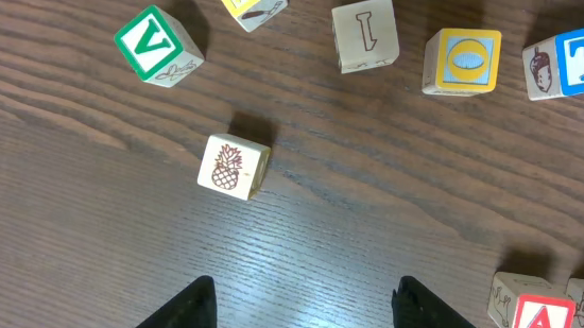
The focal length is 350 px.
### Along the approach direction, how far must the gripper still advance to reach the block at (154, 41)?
Close to 12.5 cm.

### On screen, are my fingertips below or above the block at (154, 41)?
The fingertips appear below the block at (154, 41) in the picture.

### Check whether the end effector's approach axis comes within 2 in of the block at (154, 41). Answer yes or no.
no

